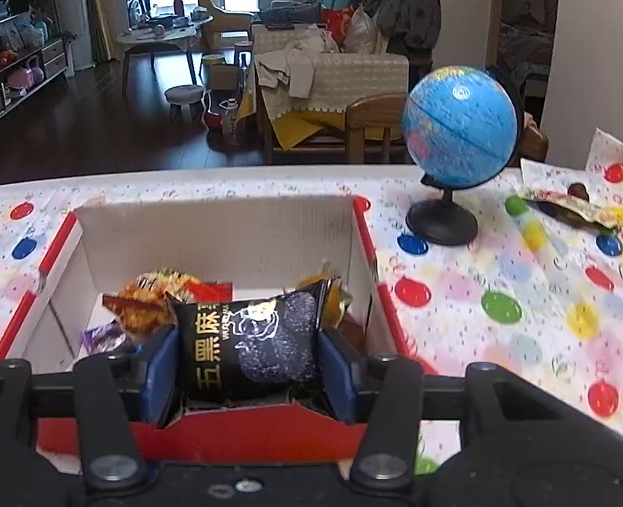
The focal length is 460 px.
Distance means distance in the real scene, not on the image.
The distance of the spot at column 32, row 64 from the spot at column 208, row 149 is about 7.0 feet.
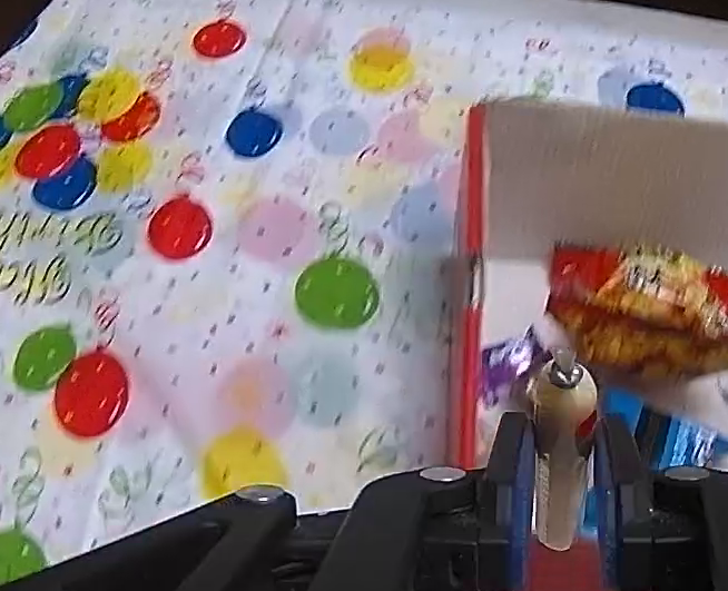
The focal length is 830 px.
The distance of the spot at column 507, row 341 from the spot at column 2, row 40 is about 5.9 feet.
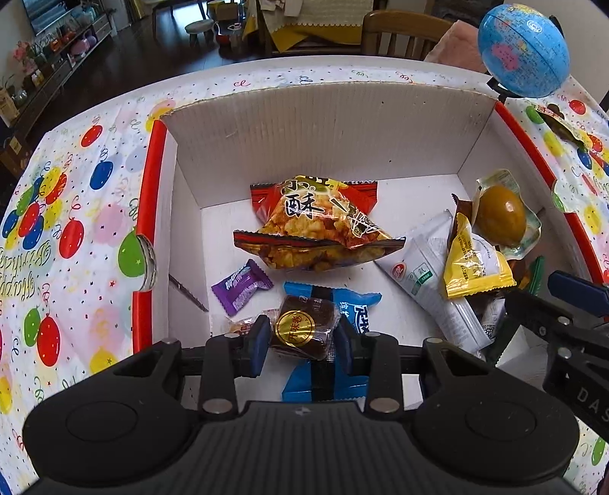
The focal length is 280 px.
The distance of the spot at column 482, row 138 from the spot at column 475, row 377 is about 0.8 feet.
